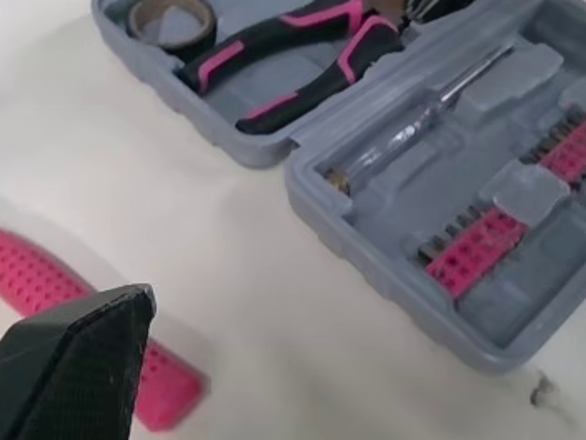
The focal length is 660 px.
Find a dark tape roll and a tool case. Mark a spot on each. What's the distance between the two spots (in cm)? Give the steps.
Dark tape roll: pixel (148, 9), depth ≈ 31.4 cm
Tool case: pixel (578, 74), depth ≈ 32.5 cm
Offset across the image ≈ 21.1 cm
Depth offset = 32.5 − 31.4 = 1.1 cm
Total distance = √(offset across the image² + depth offset²) = √(21.1² + 1.1²) = 21.1 cm
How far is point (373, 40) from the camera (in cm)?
30.9
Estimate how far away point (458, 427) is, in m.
0.231
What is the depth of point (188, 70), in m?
0.286
